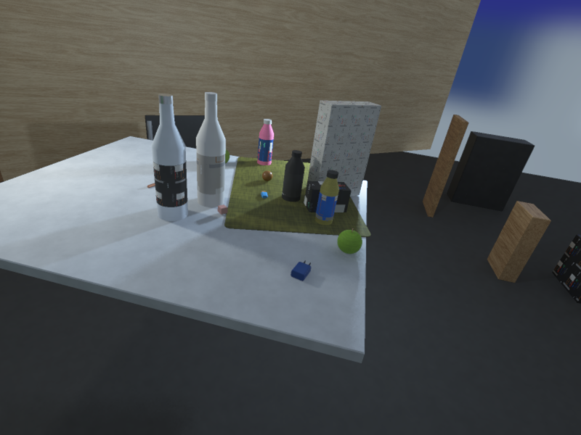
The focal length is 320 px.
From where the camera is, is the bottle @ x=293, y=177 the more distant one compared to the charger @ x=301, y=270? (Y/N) Y
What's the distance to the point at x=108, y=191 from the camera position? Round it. 3 feet
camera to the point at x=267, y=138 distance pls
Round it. 4 feet
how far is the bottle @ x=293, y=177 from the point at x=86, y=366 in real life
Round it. 4 feet
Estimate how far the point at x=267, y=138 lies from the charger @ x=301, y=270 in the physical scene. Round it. 2 feet
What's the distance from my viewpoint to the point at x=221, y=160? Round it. 3 feet
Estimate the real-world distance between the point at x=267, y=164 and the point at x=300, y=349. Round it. 3 feet
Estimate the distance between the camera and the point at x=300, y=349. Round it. 5 feet
